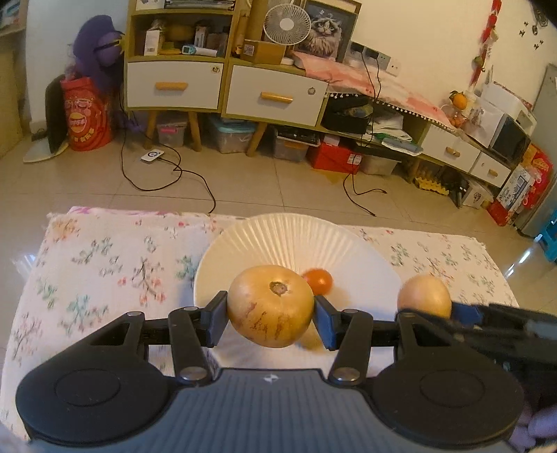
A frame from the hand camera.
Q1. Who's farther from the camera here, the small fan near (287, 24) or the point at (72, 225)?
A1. The small fan near (287, 24).

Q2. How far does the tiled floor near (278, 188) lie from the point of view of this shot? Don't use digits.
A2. Thirty-seven inches.

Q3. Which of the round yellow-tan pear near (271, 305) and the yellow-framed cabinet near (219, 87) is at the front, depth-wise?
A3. The round yellow-tan pear.

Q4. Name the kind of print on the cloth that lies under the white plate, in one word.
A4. Floral

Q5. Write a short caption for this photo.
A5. Robot gripper holding a round fruit

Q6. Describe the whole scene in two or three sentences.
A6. A black gripper holds a round yellow-tan fruit above a white plate on a table with a flowered cloth. Another similar fruit is near a second black gripper on the right. Behind the table are a tiled floor, white drawers with wooden trim, a small fan, and assorted boxes and bins.

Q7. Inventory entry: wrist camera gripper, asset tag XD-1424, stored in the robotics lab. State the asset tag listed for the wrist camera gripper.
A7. The asset tag is XD-1424.

